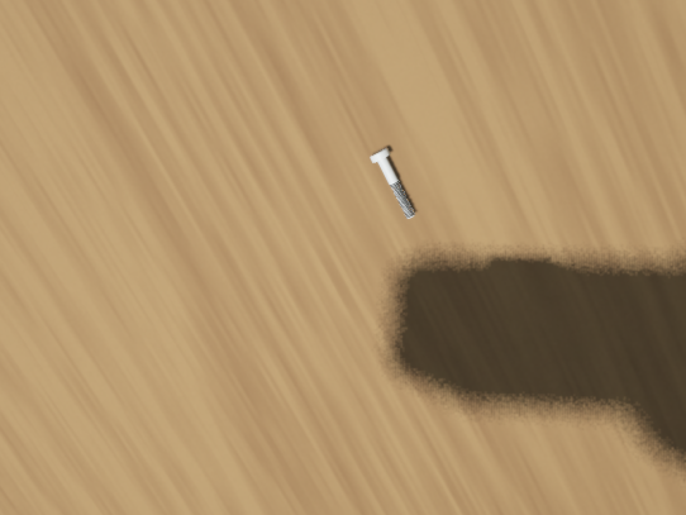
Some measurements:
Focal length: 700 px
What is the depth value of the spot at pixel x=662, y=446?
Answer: Approx. 0.220m
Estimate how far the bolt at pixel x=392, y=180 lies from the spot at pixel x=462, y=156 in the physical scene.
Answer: Approx. 0.021m
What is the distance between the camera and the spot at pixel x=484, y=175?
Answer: Approx. 0.200m
